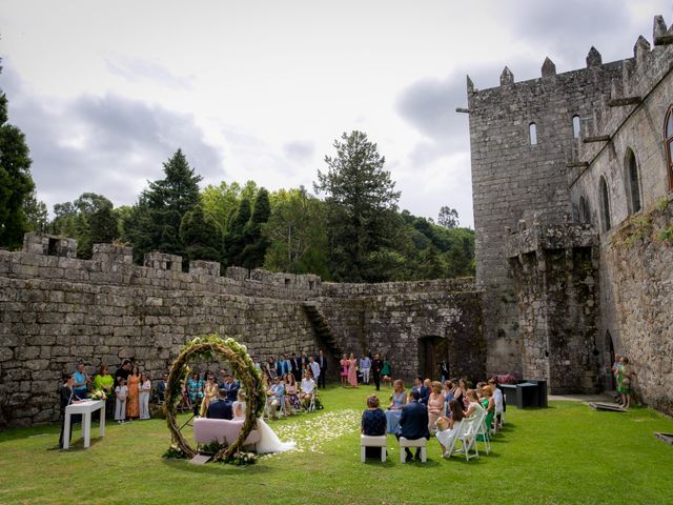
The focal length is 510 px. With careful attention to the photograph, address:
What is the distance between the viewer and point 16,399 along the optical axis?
1071cm

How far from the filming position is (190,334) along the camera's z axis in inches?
589

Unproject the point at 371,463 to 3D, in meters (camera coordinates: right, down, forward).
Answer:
(0.57, 3.43, 8.28)

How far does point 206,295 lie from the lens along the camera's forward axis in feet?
51.7

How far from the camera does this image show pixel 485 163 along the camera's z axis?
22.3 meters

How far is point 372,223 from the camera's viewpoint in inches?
1312

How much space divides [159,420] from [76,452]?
3516 millimetres

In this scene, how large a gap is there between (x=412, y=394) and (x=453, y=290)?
12.7 meters

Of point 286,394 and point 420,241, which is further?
point 420,241

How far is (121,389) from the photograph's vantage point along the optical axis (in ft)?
39.3

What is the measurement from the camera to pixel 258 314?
18.4 metres

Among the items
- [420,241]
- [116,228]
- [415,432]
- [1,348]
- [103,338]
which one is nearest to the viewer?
[415,432]

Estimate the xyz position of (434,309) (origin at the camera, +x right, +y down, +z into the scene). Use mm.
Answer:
(4193, 2444, 21703)

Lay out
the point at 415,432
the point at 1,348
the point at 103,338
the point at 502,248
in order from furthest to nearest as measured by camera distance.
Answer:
the point at 502,248
the point at 103,338
the point at 1,348
the point at 415,432

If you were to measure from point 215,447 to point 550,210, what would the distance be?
56.5 ft

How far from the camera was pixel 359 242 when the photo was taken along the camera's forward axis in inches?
1288

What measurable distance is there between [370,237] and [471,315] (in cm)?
1278

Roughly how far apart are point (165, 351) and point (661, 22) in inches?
615

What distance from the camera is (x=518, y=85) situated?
2206 centimetres

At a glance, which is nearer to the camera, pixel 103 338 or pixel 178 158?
pixel 103 338

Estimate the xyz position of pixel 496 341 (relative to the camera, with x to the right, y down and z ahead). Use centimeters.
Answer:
(661, 366, 2098)

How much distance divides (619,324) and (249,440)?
37.3 feet

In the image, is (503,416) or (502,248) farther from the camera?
(502,248)
